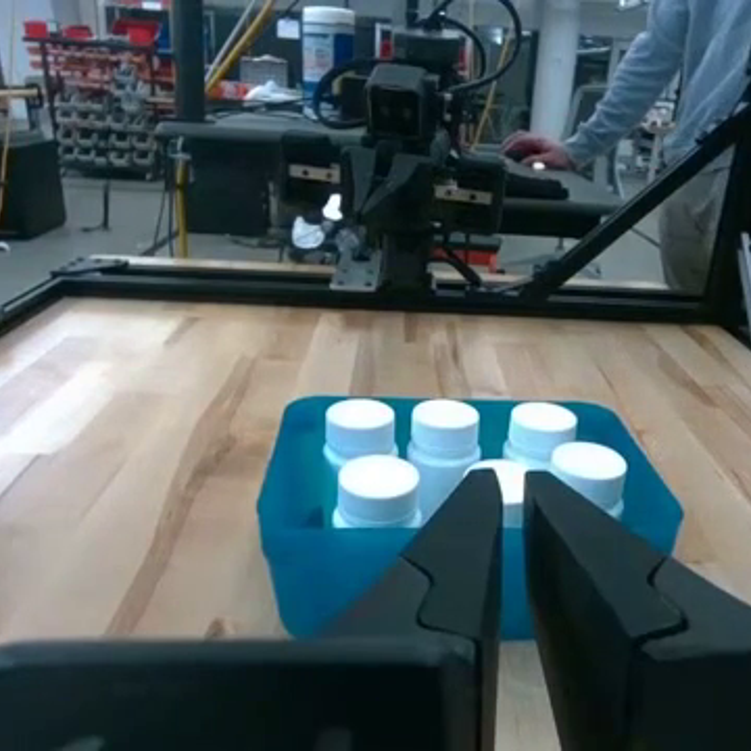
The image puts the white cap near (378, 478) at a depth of 29.9 centimetres.
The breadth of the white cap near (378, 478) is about 3.3 centimetres.
